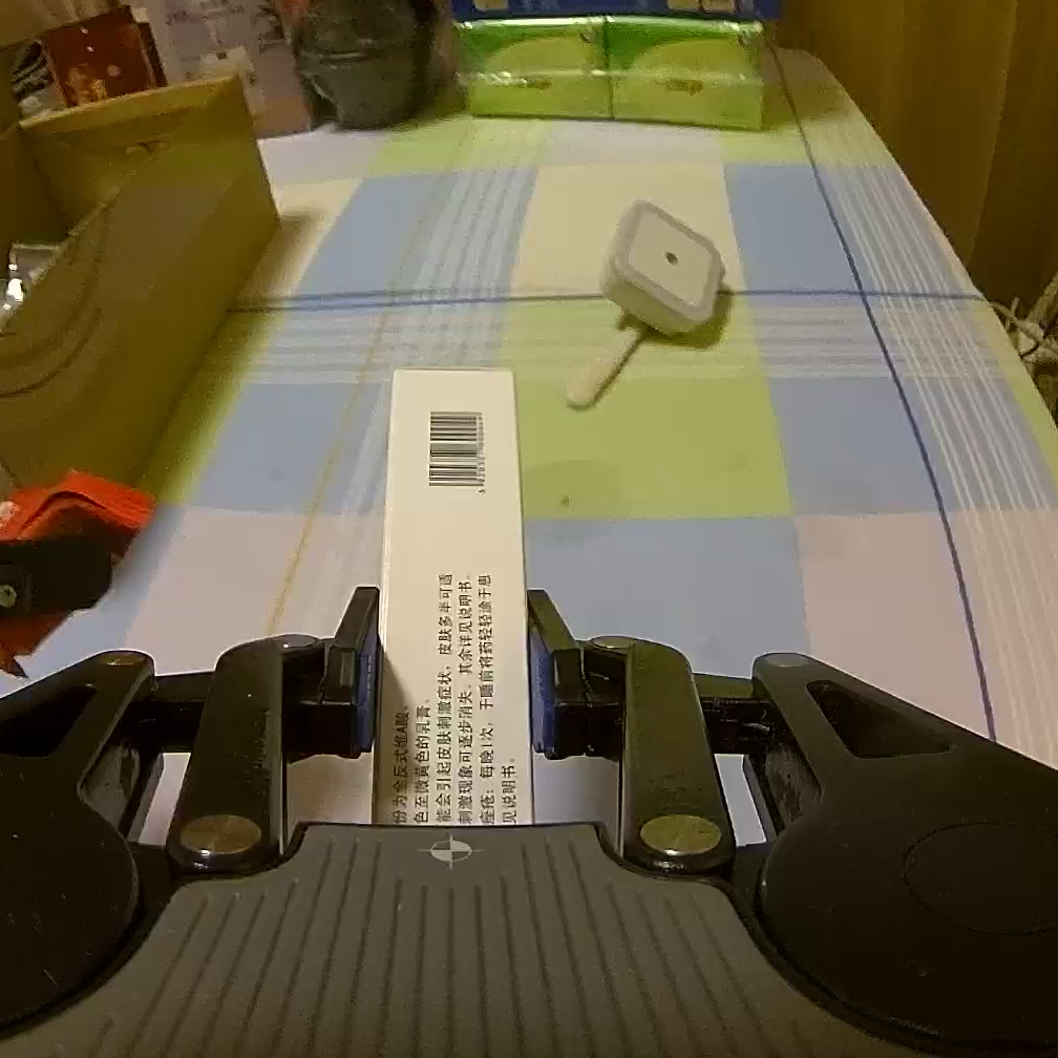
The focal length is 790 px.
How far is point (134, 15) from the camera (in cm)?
65.0
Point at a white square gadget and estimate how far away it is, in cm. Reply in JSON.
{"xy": [664, 270], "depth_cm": 41.2}
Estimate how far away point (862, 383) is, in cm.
37.9
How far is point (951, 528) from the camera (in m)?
0.30
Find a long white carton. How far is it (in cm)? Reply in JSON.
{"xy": [455, 576], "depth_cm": 12.5}
